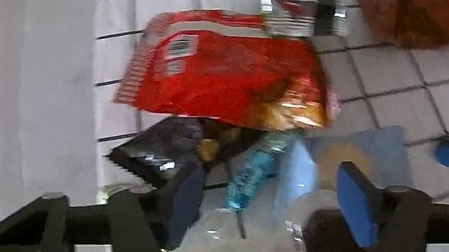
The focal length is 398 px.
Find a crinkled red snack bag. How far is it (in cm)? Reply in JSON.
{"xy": [220, 72], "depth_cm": 19.3}
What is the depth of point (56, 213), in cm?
7.9
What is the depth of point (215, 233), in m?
0.198
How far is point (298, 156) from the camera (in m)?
0.205
